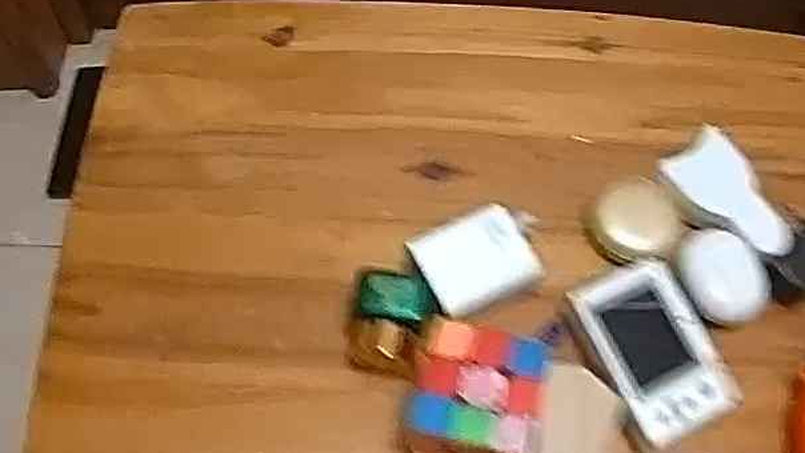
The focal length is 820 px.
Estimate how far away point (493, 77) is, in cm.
49.7
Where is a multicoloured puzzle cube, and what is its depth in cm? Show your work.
Position in the image: (476, 401)
Edge pixels: (415, 387), (539, 410)
Size in pixels = sqrt((539 - 415)^2 + (410 - 387)^2) = 126 px
True size: about 5.6 cm
Distance from the camera = focal length * true size / size in pixels = 820 * 5.6 / 126 = 36.4 cm
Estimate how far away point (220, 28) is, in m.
0.518
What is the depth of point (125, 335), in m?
0.424
